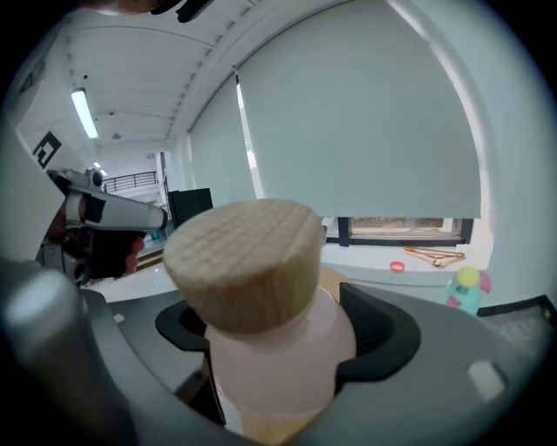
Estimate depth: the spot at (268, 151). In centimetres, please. 114 cm.
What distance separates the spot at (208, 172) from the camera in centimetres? 195 cm.
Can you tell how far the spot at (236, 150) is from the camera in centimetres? 141 cm.
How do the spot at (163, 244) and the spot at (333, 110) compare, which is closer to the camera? The spot at (333, 110).
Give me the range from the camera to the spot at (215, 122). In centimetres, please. 155 cm.
